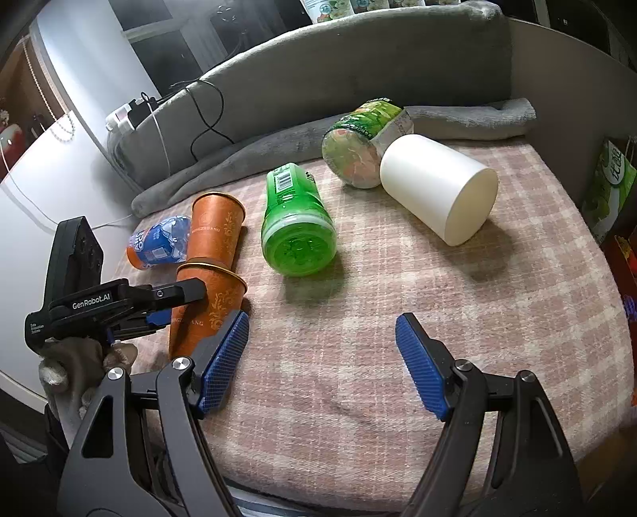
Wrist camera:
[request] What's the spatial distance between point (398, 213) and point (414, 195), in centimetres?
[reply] 5.2 centimetres
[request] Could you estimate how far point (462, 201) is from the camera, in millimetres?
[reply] 153 millimetres
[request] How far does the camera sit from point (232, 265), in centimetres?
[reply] 27.9 centimetres
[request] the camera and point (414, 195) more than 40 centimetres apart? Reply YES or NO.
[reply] NO
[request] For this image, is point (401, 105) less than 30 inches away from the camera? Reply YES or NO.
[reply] YES
